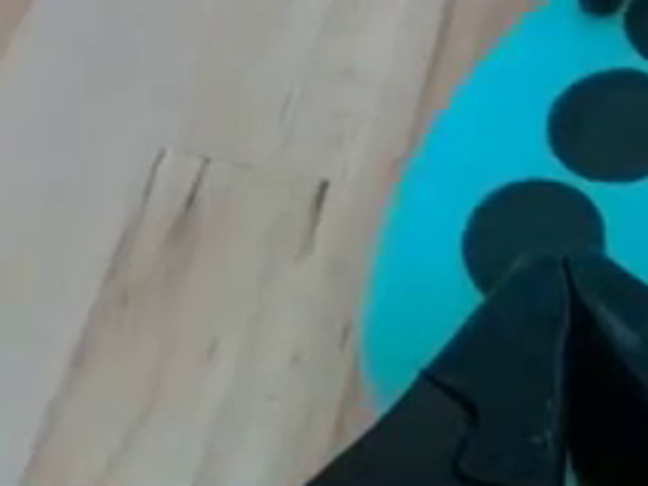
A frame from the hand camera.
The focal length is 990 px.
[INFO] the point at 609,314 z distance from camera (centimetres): 8.6
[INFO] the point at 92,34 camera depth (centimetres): 23.4
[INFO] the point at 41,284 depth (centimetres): 21.1
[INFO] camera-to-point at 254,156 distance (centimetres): 21.6
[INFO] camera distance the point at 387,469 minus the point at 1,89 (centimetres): -16.7
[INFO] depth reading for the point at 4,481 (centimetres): 19.6
